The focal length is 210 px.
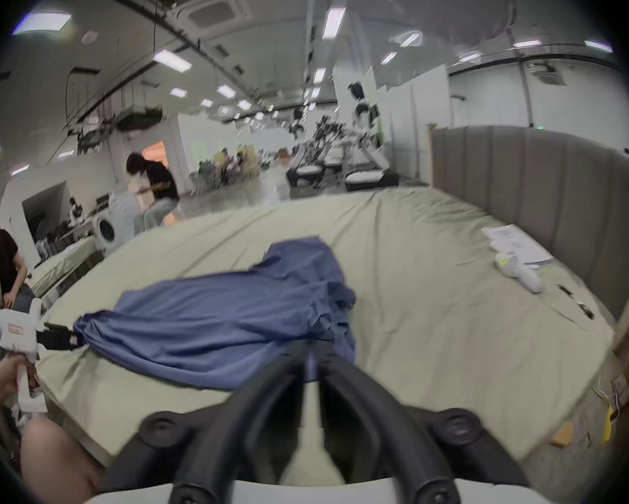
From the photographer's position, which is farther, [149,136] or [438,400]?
[149,136]

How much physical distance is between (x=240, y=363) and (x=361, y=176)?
2610 millimetres

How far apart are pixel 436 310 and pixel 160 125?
875.2cm

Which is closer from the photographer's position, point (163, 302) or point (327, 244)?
point (163, 302)

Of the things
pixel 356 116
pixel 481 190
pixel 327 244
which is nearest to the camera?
pixel 327 244

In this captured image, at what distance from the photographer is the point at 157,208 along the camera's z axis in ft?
5.717

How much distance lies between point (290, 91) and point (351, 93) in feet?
19.977

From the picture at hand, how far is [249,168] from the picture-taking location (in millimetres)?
6919

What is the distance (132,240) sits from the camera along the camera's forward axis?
3.349 ft

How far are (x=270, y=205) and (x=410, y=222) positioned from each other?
2.281 feet

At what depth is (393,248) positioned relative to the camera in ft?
1.593

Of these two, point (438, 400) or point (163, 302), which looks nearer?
point (438, 400)

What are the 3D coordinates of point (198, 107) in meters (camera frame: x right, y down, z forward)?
(-4.317, -5.480, 5.687)

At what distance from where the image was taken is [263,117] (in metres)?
6.584

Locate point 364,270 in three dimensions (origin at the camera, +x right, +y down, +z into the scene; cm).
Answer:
(10.5, 3.8, 42.0)

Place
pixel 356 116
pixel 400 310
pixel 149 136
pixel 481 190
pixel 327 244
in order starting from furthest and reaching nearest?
1. pixel 149 136
2. pixel 356 116
3. pixel 481 190
4. pixel 327 244
5. pixel 400 310

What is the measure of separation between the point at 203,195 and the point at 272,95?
184.21 inches

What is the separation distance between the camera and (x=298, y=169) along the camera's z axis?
383.7cm

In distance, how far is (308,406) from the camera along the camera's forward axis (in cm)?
17.4

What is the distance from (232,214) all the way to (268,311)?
0.826 meters

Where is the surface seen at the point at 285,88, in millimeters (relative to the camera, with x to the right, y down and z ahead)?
(-1049, -6276, 6259)

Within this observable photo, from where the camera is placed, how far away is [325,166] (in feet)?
15.575

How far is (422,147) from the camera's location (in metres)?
2.744
